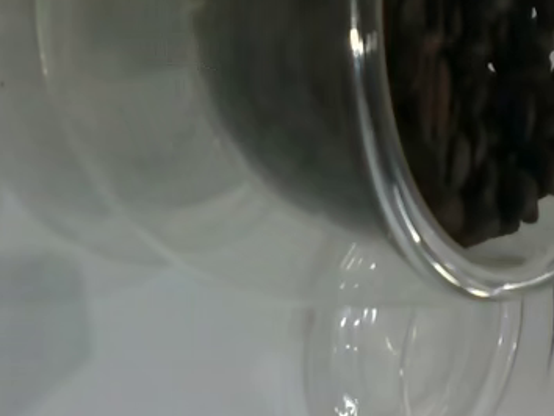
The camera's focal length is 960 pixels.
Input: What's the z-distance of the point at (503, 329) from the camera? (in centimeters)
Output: Its depth is about 31.4cm.
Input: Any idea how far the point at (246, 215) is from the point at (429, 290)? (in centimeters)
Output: Best guess: 8.2cm.
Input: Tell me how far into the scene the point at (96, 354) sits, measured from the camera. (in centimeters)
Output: Looks like 19.8cm.
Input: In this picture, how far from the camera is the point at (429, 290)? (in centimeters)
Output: It's about 28.0cm away.
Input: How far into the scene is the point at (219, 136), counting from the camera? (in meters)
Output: Looks like 0.208m.
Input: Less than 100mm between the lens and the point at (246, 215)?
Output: no
